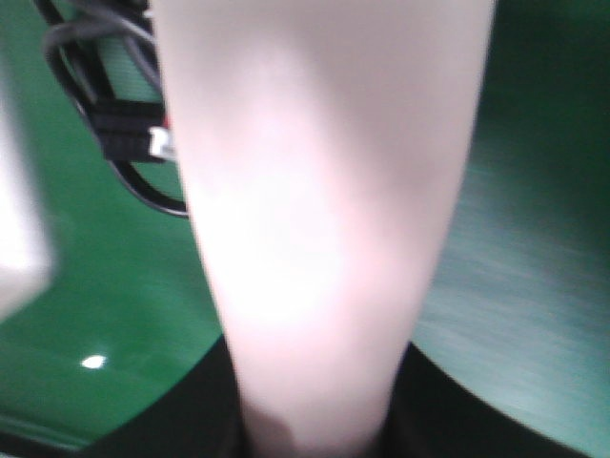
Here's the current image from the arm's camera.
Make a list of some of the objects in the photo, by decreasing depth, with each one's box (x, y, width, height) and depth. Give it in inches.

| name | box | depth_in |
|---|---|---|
| black cable | [33, 0, 80, 100] | 6.7 |
| black cable | [110, 161, 78, 57] | 6.6 |
| white object | [149, 127, 26, 34] | 6.0 |
| black cable | [122, 35, 40, 58] | 5.9 |
| black cable | [43, 17, 74, 112] | 5.9 |

